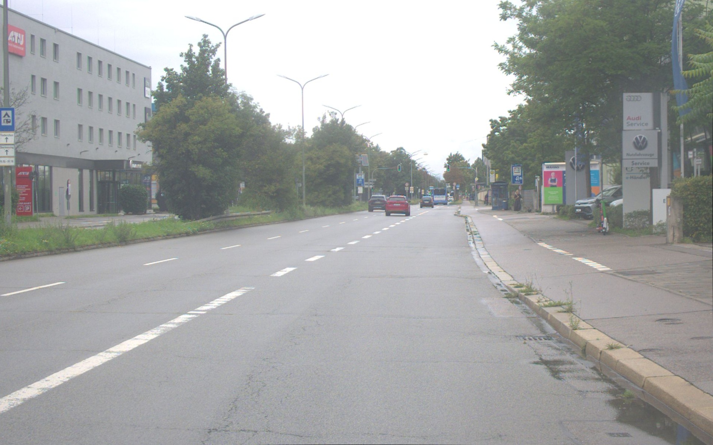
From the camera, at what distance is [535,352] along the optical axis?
1461 centimetres

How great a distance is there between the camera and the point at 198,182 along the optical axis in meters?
53.9

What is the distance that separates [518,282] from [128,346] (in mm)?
12756

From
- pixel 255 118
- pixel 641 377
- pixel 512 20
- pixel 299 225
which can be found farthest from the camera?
pixel 299 225

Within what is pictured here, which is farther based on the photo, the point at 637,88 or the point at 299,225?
the point at 299,225

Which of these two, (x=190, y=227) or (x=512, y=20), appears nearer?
(x=512, y=20)

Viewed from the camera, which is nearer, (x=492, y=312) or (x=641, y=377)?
(x=641, y=377)

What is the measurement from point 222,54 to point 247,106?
2.53 metres

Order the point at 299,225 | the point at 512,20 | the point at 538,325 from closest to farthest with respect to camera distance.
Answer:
the point at 538,325
the point at 512,20
the point at 299,225

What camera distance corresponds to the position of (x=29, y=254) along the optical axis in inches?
1183

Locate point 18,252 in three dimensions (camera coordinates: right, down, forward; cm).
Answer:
(-771, 79, 2927)

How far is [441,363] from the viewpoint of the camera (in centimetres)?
1278

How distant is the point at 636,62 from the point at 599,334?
89.8 ft

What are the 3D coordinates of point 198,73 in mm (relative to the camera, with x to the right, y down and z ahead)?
(-6856, -6310, 56070)

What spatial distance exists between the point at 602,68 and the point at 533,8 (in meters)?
3.28

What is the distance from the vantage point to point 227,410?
32.3 ft

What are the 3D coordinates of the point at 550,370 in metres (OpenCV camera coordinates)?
(1.94, 1.50, 12.58)

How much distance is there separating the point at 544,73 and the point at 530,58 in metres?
8.57

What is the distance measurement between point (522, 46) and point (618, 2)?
861 centimetres

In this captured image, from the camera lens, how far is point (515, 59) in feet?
163

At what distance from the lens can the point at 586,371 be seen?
1260cm

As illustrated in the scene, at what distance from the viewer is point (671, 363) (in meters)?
11.9

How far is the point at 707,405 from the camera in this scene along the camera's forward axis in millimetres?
9591
